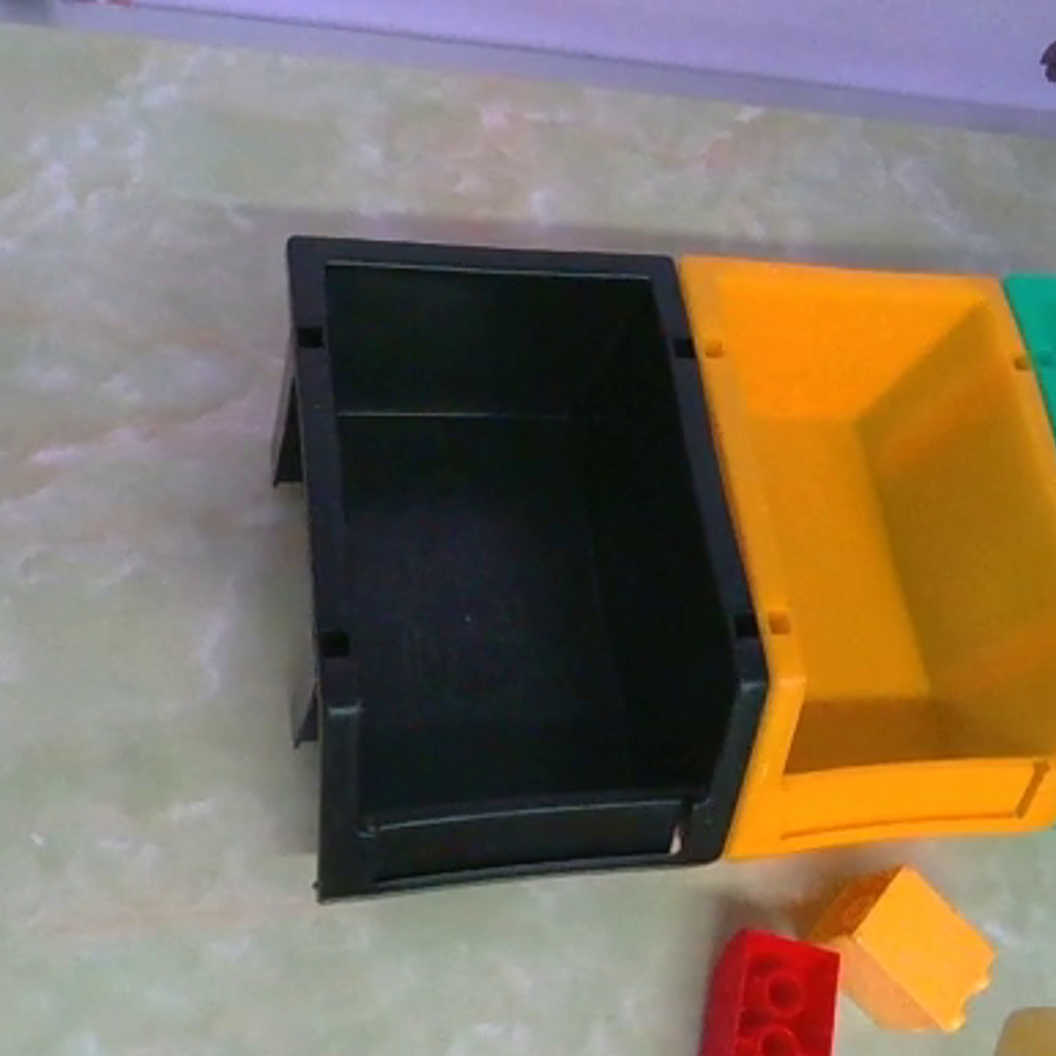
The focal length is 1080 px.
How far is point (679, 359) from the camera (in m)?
0.318
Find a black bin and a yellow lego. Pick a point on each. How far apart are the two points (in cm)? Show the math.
Black bin: at (540, 677), depth ~ 35.7 cm
Yellow lego: at (917, 958), depth ~ 32.2 cm
Difference in the image plane ~ 13.9 cm
Depth difference = 35.7 - 32.2 = 3.5 cm
Distance = sqrt(difference in the image plane**2 + depth difference**2) = sqrt(13.9**2 + 3.5**2) = 14.3 cm
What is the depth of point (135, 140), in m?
0.398
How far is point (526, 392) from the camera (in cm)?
37.7
